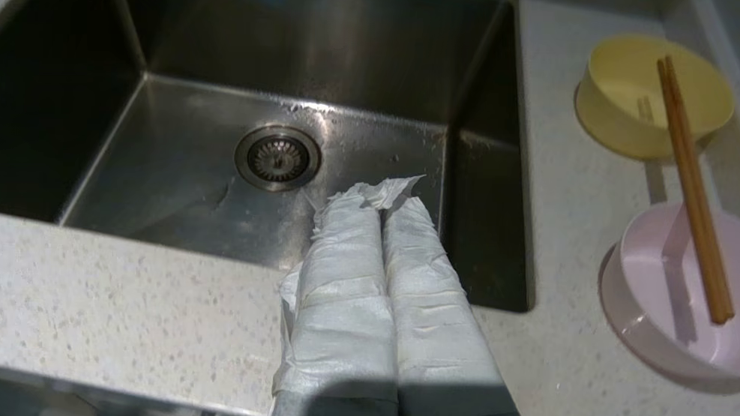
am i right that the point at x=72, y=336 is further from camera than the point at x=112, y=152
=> No
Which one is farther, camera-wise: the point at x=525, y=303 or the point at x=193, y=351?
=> point at x=525, y=303
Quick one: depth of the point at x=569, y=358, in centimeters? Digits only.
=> 31.5
